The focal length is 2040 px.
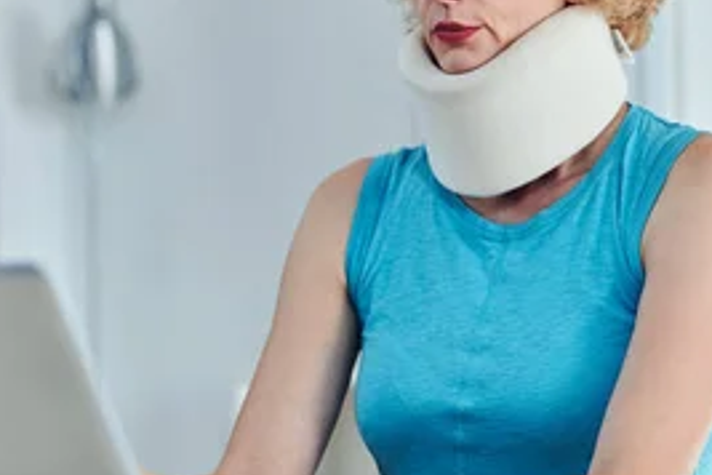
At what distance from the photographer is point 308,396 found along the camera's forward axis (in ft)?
5.85

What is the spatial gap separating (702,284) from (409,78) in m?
0.35

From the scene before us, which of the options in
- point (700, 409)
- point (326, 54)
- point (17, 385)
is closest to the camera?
point (17, 385)

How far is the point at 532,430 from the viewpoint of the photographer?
5.39 ft

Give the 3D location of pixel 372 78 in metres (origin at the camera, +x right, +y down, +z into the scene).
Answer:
(0.03, -0.29, 3.77)

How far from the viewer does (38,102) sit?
4099 millimetres

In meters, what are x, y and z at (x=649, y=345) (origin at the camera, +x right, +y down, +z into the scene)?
(0.22, 0.08, 1.49)

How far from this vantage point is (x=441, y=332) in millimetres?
1724

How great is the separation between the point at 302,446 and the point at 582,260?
29cm

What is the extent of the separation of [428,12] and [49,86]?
2457 mm

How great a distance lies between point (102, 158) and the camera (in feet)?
13.5

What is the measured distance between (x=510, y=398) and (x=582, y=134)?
0.80 ft

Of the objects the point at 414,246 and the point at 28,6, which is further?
the point at 28,6

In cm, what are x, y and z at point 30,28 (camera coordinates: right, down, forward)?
(-64, -41, 408)

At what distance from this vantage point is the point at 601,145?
178 cm

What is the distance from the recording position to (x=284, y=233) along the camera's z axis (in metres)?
3.86

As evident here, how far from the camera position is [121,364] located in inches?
161

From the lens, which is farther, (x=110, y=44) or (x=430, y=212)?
(x=110, y=44)

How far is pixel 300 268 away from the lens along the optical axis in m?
1.85

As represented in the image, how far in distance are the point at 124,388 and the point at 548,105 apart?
98.2 inches

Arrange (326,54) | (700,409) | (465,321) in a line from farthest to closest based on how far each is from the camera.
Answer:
(326,54) → (465,321) → (700,409)

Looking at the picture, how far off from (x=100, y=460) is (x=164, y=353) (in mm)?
3101
